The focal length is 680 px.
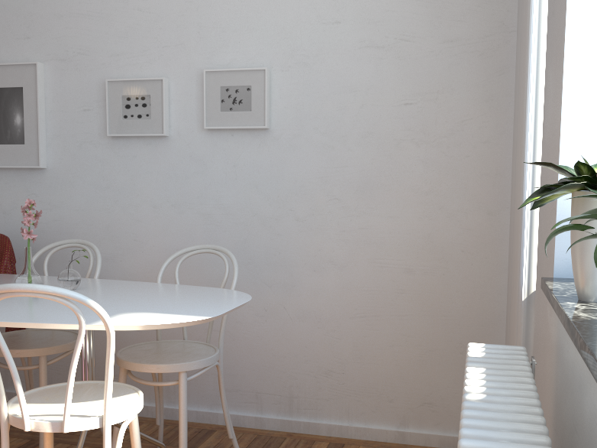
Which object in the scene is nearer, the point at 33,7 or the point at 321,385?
the point at 321,385

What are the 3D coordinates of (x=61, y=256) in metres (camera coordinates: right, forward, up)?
(-1.22, 3.51, -0.17)

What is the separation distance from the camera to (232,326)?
328 cm

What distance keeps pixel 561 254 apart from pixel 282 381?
5.70ft

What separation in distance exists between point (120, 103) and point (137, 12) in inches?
17.5

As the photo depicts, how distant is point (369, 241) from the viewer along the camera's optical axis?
10.1 feet

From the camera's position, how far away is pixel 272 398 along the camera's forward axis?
10.7ft

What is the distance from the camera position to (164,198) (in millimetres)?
3342

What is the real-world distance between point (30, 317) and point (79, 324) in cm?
34

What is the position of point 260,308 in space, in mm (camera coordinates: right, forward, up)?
(-182, 3241, -406)

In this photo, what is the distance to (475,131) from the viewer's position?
9.65 ft

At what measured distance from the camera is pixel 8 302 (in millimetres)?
2309

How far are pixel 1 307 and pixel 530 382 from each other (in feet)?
5.47

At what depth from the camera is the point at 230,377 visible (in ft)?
10.8

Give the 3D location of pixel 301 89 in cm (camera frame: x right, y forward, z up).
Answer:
(1, 313, 62)

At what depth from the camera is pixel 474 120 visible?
2941 mm

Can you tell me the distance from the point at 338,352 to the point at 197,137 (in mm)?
1225

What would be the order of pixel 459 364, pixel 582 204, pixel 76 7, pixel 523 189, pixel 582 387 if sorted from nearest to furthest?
pixel 582 387 < pixel 582 204 < pixel 523 189 < pixel 459 364 < pixel 76 7

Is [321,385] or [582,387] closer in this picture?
[582,387]

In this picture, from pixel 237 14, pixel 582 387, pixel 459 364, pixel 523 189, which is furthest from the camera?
pixel 237 14

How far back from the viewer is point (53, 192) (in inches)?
138

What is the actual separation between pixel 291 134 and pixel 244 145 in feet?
0.77
